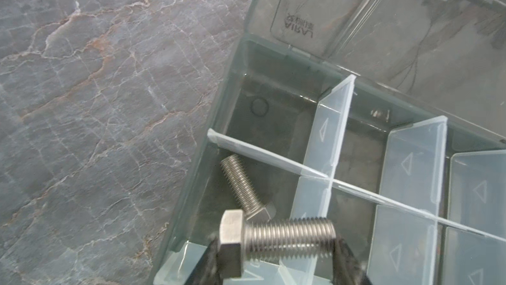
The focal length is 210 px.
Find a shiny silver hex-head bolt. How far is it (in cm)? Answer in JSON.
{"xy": [296, 237], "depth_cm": 8.9}
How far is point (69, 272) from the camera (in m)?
0.134
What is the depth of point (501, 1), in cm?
26.4
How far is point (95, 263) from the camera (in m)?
0.138
